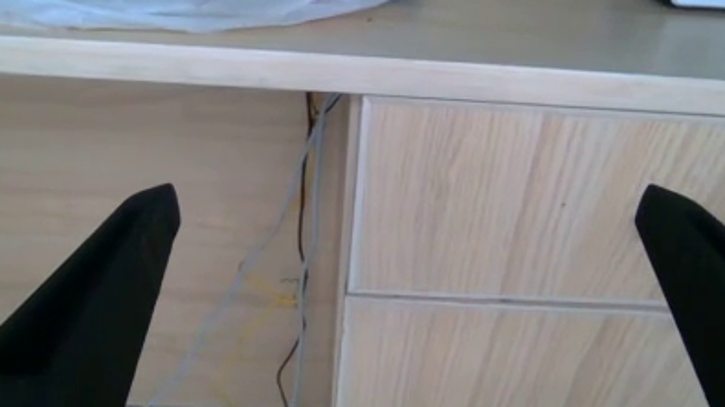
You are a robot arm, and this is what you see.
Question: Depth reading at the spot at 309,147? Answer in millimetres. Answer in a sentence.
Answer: The depth at the spot at 309,147 is 795 millimetres.

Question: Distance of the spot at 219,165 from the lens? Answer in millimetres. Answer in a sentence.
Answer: In camera coordinates, the spot at 219,165 has a depth of 833 millimetres.

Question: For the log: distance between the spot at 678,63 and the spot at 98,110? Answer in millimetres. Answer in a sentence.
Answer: The straight-line distance between the spot at 678,63 and the spot at 98,110 is 719 millimetres.

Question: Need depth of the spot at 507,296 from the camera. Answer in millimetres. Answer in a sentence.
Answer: The z-distance from the camera to the spot at 507,296 is 345 millimetres.

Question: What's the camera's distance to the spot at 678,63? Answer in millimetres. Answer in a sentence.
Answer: The spot at 678,63 sits 272 millimetres from the camera.

